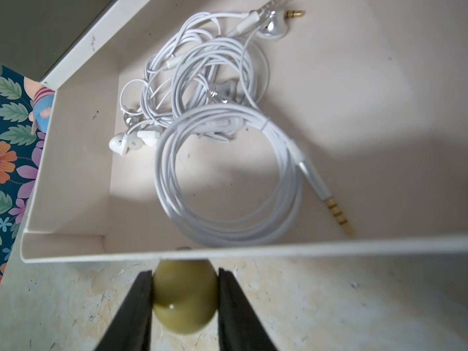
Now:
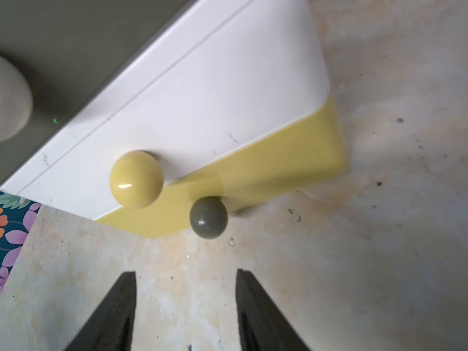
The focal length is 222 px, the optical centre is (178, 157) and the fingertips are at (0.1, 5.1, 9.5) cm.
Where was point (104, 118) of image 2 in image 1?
out of view
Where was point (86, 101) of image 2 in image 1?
out of view
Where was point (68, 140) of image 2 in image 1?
[118, 17]
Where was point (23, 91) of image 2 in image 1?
out of view
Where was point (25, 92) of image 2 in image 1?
out of view
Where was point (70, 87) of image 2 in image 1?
out of view
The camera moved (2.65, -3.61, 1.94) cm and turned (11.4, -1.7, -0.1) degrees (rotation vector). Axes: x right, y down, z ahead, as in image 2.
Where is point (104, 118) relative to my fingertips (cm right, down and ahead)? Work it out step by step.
In image 1: out of view, so can't triangulate
Estimated depth ≈ 9.8 cm
Right of the camera = (x - centre x) · depth / focal length = (104 - 178) · 9.8 / 222 = -3.3 cm
Down from the camera = (y - centre y) · depth / focal length = (118 - 157) · 9.8 / 222 = -1.7 cm
Offset = (right, down, depth) - fingertips = (-3.3, -1.7, 9.8) - (0.1, 5.1, 9.5) = (-3.4, -6.8, 0.3) cm
Between the fingers? no
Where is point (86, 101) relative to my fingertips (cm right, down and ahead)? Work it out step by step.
In image 1: out of view, so can't triangulate
Estimated depth ≈ 9.2 cm
Right of the camera = (x - centre x) · depth / focal length = (86 - 178) · 9.2 / 222 = -3.8 cm
Down from the camera = (y - centre y) · depth / focal length = (101 - 157) · 9.2 / 222 = -2.3 cm
Offset = (right, down, depth) - fingertips = (-3.8, -2.3, 9.2) - (0.1, 5.1, 9.5) = (-3.9, -7.4, -0.3) cm
Between the fingers? no
